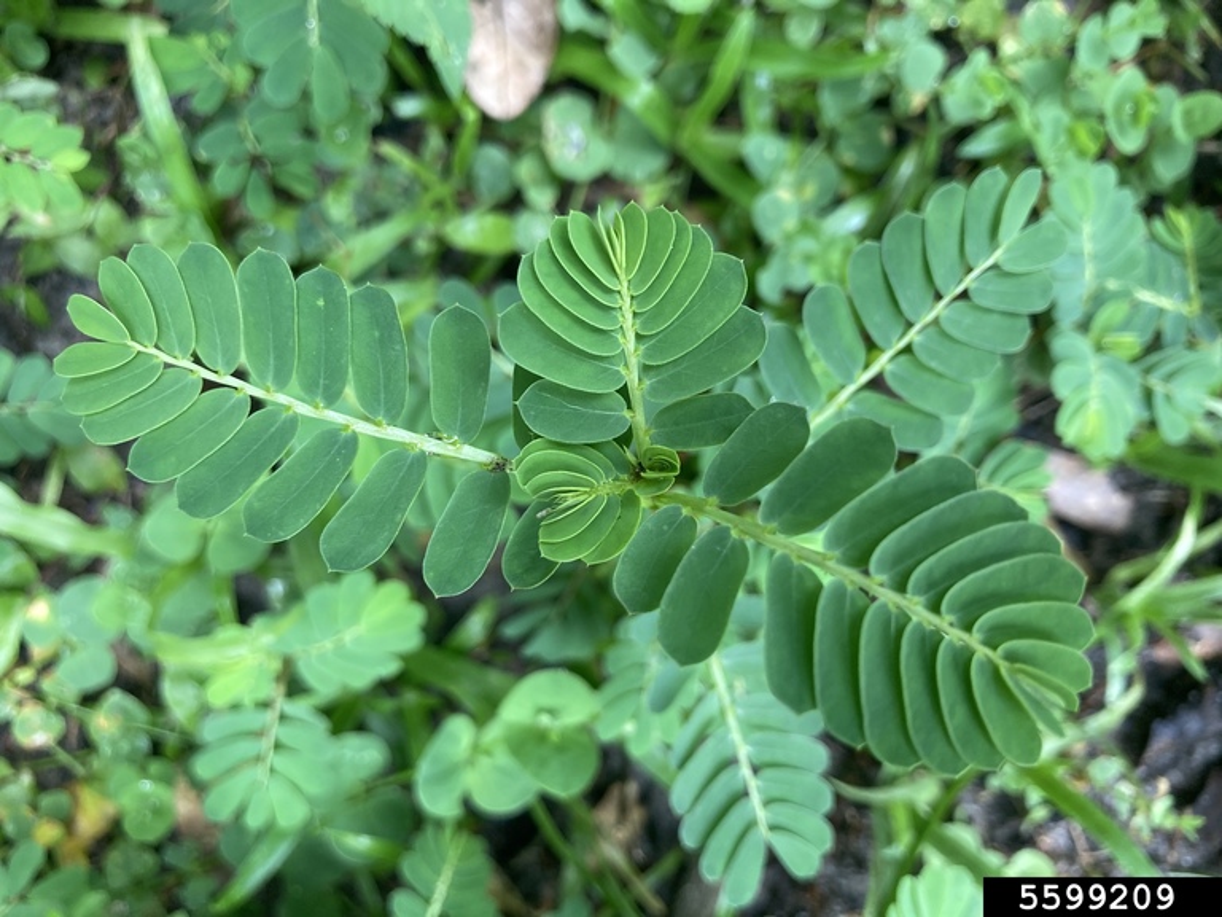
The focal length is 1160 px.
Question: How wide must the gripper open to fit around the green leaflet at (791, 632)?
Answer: 5 mm

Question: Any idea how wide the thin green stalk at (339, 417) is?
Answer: 1 mm

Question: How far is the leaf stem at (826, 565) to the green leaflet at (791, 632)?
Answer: 8 mm

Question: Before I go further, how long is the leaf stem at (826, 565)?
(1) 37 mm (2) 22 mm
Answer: (1)

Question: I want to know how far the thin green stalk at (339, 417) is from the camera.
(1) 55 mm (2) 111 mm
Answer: (2)

